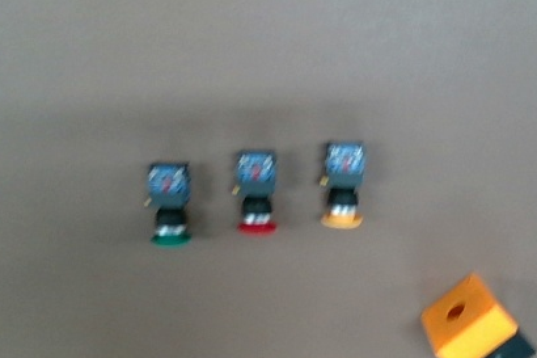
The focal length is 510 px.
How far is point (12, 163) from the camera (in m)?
0.495
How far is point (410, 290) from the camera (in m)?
0.534
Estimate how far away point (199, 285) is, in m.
0.532
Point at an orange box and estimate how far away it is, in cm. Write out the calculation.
Location: (466, 323)
Opposite edges: (433, 351), (497, 300)
Size in the image = √((497 - 433)² + (351 - 300)²) = 82 px
Real size ≈ 7.6 cm
Depth = focal length × real size / size in the image = 510 × 7.6 / 82 = 47.3 cm
